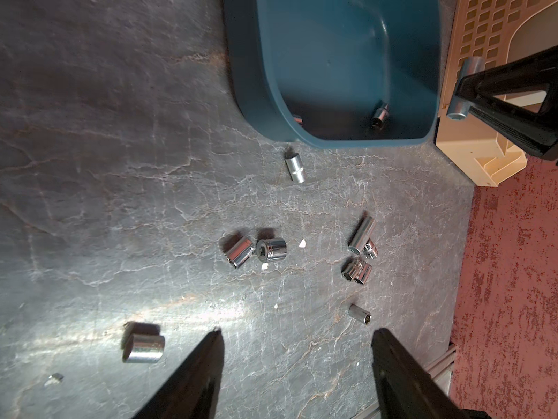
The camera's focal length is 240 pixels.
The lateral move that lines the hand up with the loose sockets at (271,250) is two centimetres left.
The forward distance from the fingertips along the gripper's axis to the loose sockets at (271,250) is ten centimetres.
